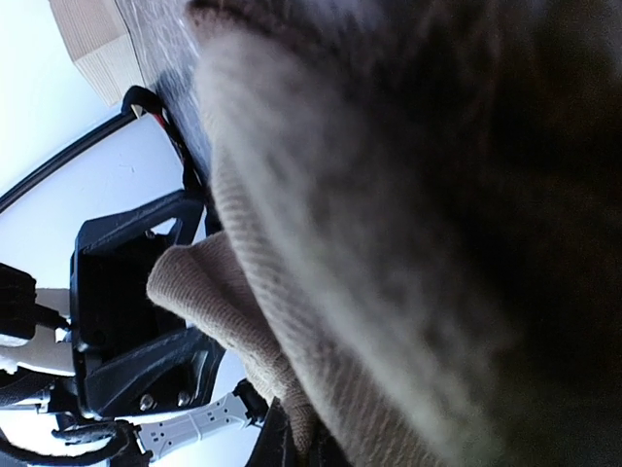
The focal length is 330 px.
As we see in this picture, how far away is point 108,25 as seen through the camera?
0.673ft

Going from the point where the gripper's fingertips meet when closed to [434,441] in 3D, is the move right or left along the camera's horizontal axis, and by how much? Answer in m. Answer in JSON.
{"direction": "right", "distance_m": 0.028}

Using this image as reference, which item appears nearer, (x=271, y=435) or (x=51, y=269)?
(x=271, y=435)

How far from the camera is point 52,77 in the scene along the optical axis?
50.1 centimetres

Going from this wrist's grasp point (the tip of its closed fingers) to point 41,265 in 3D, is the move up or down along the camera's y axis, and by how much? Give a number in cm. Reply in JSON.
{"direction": "down", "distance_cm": 3.3}

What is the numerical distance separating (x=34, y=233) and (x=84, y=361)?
0.85m

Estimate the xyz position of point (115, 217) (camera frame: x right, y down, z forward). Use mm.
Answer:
(-92, -8, 145)

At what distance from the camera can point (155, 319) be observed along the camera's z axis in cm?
16.9

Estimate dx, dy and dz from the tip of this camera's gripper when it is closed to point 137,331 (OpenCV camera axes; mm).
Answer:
(-88, 0, 64)

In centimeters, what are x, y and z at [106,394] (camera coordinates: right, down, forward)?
(-8.7, 7.1, 11.8)

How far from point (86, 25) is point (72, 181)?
71.5 cm

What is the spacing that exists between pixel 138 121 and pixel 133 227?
32.02 inches

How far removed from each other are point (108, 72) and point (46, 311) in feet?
0.86

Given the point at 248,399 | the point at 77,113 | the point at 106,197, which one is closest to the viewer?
the point at 248,399

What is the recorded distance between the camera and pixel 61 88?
0.55m

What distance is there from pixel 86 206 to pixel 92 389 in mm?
804

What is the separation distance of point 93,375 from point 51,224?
0.84m

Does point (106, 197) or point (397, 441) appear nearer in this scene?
point (397, 441)

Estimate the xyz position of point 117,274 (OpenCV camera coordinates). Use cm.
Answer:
(-10.2, 2.3, 16.3)

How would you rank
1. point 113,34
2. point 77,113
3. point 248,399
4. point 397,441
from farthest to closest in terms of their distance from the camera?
point 77,113, point 248,399, point 113,34, point 397,441

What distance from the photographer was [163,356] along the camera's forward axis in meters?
0.12

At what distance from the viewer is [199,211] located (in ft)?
0.49

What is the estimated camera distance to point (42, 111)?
559 millimetres

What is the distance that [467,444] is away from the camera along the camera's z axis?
0.05 metres

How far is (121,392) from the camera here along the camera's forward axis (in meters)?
0.12

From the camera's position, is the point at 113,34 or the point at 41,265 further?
the point at 41,265

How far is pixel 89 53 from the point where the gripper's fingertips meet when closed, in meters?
0.31
